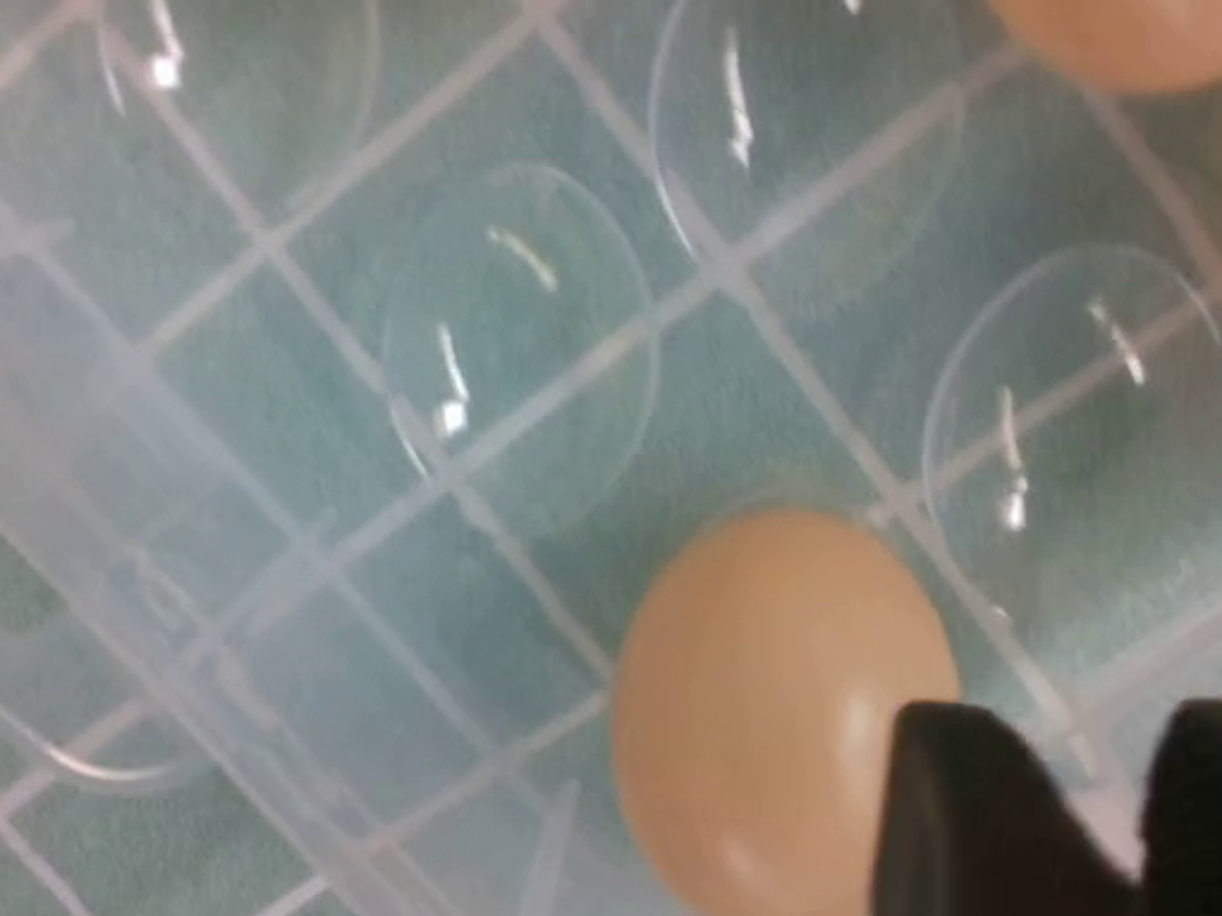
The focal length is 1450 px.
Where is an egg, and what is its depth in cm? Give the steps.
Location: (780, 642)
Edge pixels: (692, 907), (850, 525)
Span in pixels = sqrt((850 - 692)^2 + (907 - 525)^2) = 413 px
Physical span ≈ 5.0 cm
Depth = focal length * physical span / span in pixels = 1450 * 5.0 / 413 = 17.6 cm
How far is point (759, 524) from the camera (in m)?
0.18
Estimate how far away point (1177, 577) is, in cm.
19.7
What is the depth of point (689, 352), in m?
0.19
